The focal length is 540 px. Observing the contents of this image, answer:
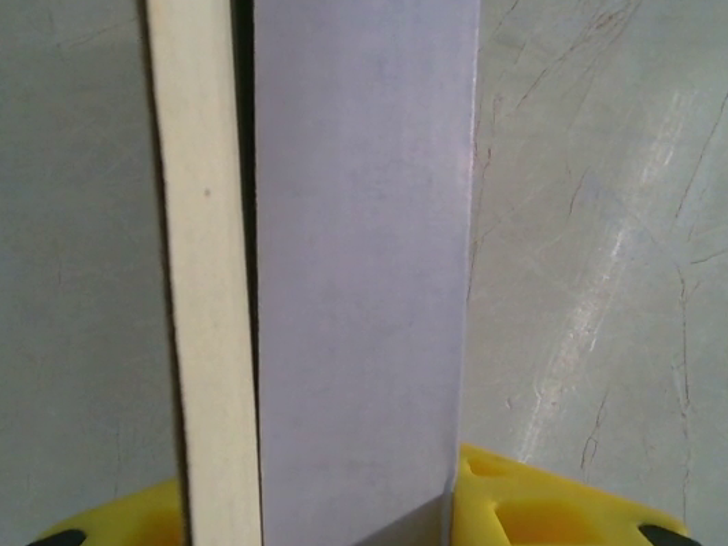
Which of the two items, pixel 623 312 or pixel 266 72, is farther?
pixel 623 312

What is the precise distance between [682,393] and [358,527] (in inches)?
7.31

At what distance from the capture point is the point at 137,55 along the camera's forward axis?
7.43 inches

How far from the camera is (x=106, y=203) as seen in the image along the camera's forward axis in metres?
0.20

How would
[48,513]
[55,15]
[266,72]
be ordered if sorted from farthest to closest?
[48,513]
[55,15]
[266,72]

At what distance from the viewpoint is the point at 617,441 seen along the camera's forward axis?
20.7cm

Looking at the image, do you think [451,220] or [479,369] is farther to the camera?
[479,369]

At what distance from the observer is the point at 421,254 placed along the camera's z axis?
6.2cm

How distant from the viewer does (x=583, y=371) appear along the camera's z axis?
0.20m

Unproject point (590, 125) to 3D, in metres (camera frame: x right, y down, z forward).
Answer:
(0.081, -0.053, 0.193)

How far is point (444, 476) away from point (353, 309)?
0.02 meters

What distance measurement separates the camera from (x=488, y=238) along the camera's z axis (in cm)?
19.8

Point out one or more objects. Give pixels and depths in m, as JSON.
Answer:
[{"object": "cream inner strip", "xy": [204, 283], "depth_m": 0.048}]

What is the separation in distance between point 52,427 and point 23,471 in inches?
0.87

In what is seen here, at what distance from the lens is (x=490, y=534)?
63 millimetres

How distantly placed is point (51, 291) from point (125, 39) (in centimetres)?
9.6

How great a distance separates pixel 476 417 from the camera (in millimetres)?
206

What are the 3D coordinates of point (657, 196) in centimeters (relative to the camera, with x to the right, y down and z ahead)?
(10.7, -2.8, 19.6)
